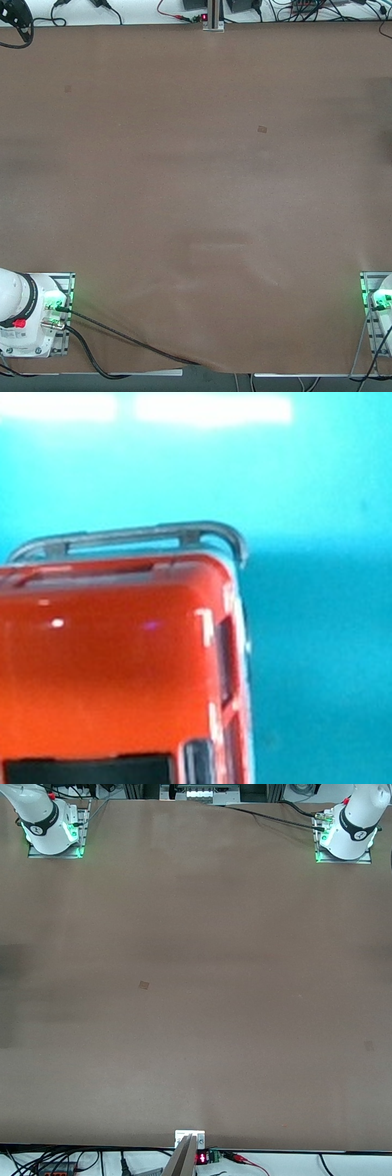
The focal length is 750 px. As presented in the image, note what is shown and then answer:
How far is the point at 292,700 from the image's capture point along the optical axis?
0.900 feet

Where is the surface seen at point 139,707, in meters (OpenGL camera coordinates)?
(-0.008, -0.018, -0.112)

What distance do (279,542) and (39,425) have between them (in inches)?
3.71

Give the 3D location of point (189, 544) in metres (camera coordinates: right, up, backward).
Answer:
(-0.002, 0.010, -0.173)

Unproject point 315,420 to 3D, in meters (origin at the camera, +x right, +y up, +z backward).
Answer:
(0.042, 0.059, -0.259)

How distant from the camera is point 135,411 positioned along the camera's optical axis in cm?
25.8

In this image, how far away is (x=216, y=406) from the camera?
0.848 feet

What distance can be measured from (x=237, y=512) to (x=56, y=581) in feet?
0.505

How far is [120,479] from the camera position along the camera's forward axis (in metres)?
0.262

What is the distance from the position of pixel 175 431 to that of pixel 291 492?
0.046 metres

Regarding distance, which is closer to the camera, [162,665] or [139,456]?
[162,665]

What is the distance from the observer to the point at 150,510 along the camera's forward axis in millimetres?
264

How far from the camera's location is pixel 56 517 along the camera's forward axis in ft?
0.864

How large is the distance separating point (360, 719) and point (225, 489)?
0.322 feet

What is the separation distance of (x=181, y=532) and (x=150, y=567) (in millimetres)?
64

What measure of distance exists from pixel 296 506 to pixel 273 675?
0.062 m

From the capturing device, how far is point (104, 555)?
123 mm

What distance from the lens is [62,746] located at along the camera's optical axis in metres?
0.113

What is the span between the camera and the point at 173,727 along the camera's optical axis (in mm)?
112

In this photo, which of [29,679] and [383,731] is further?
[383,731]
